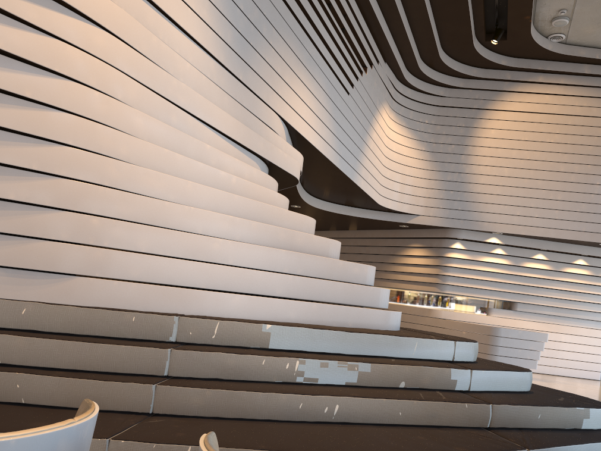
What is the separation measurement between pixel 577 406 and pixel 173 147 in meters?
3.49

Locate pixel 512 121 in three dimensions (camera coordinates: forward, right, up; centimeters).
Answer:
(1039, 407, 199)

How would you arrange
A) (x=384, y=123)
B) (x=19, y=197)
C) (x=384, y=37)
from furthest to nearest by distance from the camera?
(x=384, y=123)
(x=384, y=37)
(x=19, y=197)

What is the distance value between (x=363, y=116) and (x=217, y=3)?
4360mm

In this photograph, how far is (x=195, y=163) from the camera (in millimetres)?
3790

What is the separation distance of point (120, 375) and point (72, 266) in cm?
69

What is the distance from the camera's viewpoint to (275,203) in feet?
15.1

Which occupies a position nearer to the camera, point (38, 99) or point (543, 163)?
point (38, 99)

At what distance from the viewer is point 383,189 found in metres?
9.84

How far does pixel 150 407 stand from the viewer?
276cm

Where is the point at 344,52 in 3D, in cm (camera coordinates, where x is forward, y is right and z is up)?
(723, 58, 228)

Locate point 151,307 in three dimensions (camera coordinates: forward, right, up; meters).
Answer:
(3.18, -0.92, -0.50)

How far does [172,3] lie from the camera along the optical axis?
3730 mm

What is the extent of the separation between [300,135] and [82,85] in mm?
3278

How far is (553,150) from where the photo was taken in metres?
10.2

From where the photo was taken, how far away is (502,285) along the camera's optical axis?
10.8m

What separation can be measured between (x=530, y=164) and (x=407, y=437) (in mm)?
8468

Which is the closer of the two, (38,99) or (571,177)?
(38,99)

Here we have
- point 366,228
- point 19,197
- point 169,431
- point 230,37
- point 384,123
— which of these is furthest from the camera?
point 366,228

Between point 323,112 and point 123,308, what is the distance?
4208 millimetres

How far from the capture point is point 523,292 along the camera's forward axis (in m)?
10.8

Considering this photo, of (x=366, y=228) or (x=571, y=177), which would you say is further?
(x=366, y=228)

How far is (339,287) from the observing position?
4123 millimetres
